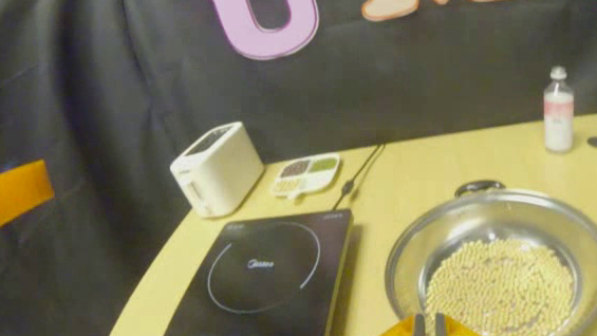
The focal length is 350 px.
sensor-to-spot at (441,122) distance = 721 mm
sensor-to-spot at (250,107) distance = 853 mm
closer to camera (the white toaster @ (216,167) vs the shallow steel pot @ (503,230)) = the shallow steel pot
line length the black induction cooktop @ (257,288) to the small bottle @ (560,99) = 627 mm
estimated depth of the small bottle @ (560,99) = 468 mm
farther from viewpoint the spot at (429,108) vs the black induction cooktop @ (257,288) = the spot at (429,108)
